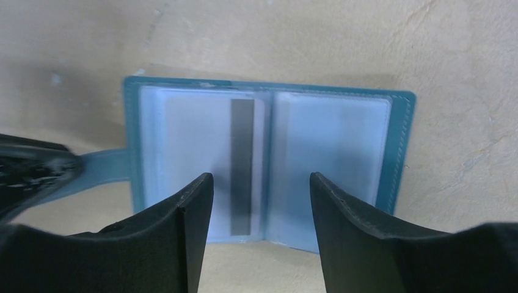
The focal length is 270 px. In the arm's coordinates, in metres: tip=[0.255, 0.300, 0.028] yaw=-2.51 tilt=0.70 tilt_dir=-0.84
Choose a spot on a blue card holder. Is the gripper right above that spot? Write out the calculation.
Blue card holder: at (259, 133)
Where the gripper would land: (263, 170)
Error right in the picture ≈ -0.002 m
Error up in the picture ≈ 0.023 m
Picture right, in the arm's axes = (cos(yaw), sin(yaw)) = (cos(-2.51), sin(-2.51)) = (-0.807, -0.590)
Picture up, in the arm's axes = (-sin(yaw), cos(yaw)) = (0.590, -0.807)
Move = error right × picture right + error up × picture up = -0.002 × (-0.807, -0.590) + 0.023 × (0.590, -0.807) = (0.015, -0.017) m
Target = tip + move = (0.255, 0.300) + (0.015, -0.017) = (0.270, 0.283) m
Length of the move = √(0.015² + (-0.017)²) = 0.023 m
Lined up (within 0.02 m)? 0.023 ≥ 0.02, so no
